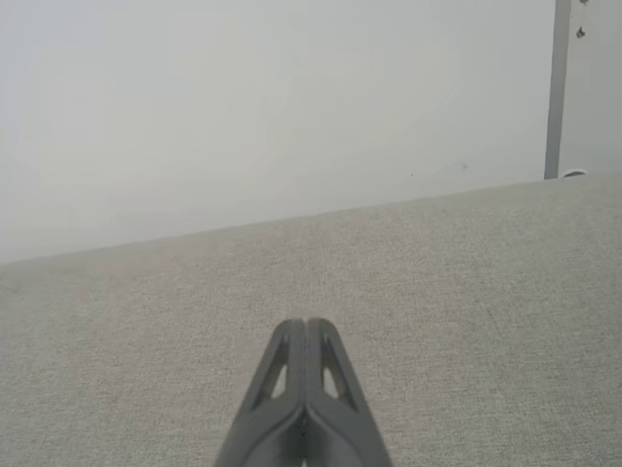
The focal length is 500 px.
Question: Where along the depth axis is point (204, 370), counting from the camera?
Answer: 30.5 centimetres

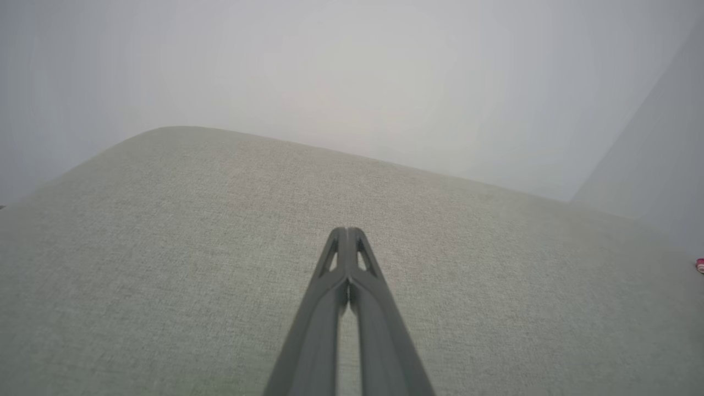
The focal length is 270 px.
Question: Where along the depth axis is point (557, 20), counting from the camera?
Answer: 53.4 centimetres

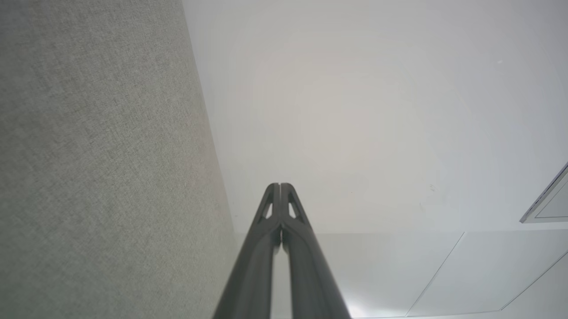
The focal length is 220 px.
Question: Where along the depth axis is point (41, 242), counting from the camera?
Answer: 11.7 centimetres

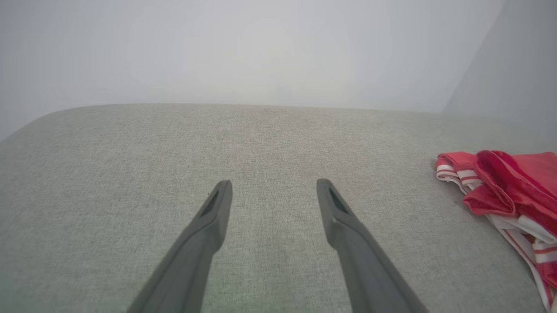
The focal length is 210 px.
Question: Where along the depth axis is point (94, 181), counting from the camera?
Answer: 21.3 centimetres

